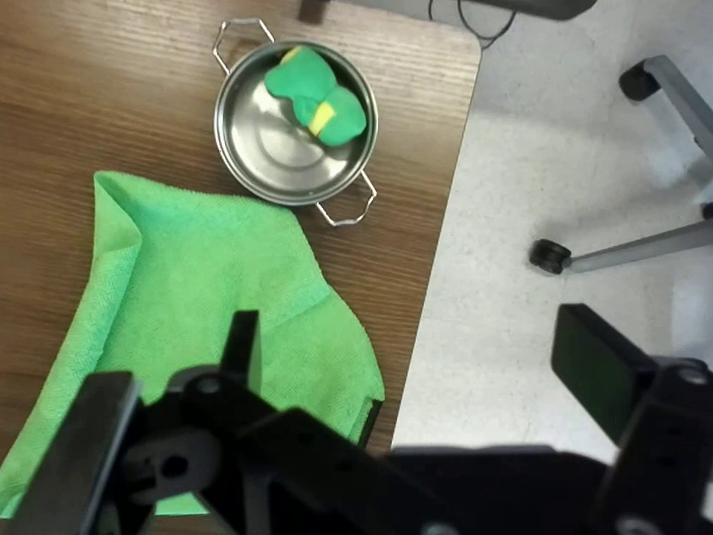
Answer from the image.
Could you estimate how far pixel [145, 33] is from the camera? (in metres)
0.351 m.
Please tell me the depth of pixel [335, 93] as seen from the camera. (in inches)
13.3 in.
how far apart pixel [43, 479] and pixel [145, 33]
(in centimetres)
33.8 cm.
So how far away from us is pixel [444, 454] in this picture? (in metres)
0.103 m.
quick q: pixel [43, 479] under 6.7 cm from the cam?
No.
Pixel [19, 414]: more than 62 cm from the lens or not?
No.
